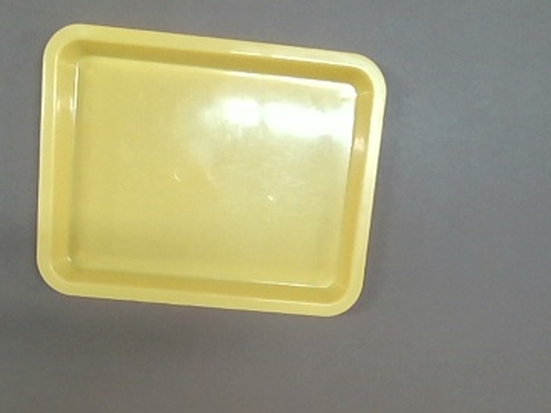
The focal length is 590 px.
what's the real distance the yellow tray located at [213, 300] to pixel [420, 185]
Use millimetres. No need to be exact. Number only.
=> 248
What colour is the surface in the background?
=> Plain grey
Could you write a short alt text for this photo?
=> An empty yellow tray with rounded corners on a plain grey surface.
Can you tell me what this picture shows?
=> It shows a shiny, empty yellow rectangular tray lying on a grey surface, with bright light reflecting off its base.
